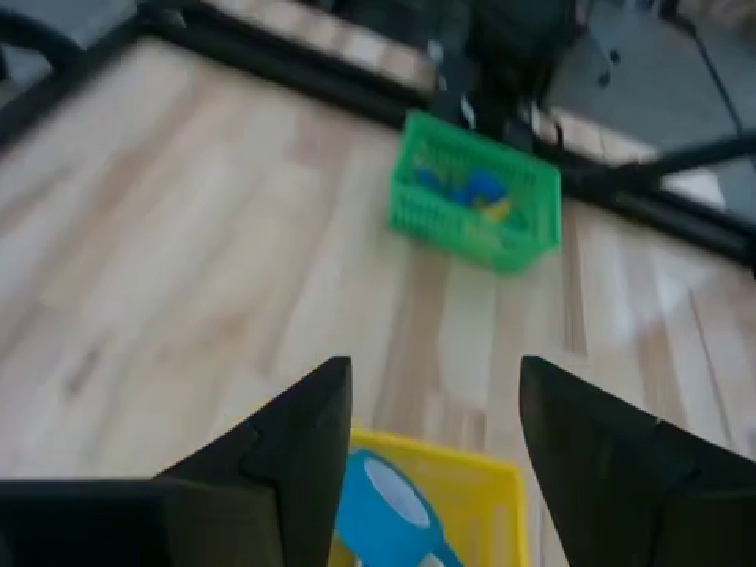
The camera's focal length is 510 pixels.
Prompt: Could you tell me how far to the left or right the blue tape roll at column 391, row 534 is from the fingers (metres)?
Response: left by 0.011 m

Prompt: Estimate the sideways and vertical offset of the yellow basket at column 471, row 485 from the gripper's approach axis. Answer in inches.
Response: right by 1.4 in, then down by 6.0 in

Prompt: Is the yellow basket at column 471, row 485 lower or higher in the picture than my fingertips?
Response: lower

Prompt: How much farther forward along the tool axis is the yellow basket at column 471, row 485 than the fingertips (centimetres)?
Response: 14.1 cm

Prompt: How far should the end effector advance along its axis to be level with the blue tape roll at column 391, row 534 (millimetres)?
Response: 76 mm

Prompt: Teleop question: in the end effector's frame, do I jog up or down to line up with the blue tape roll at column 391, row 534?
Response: down

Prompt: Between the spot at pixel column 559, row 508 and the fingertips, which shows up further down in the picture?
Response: the spot at pixel column 559, row 508

